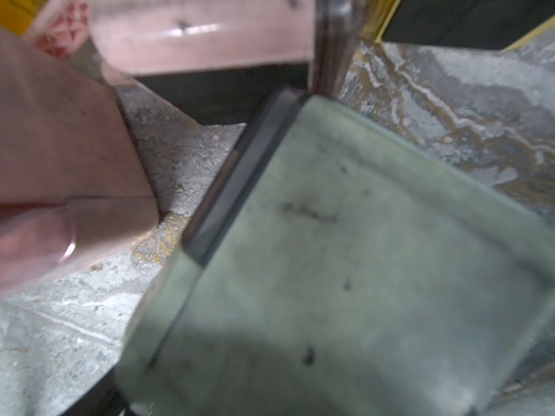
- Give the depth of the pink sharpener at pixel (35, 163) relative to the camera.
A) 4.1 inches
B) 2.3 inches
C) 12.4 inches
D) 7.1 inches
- B
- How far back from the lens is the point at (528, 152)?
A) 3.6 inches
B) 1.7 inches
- A
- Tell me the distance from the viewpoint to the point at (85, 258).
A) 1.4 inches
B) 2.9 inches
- B
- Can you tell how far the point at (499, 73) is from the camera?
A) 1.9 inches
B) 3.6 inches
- B
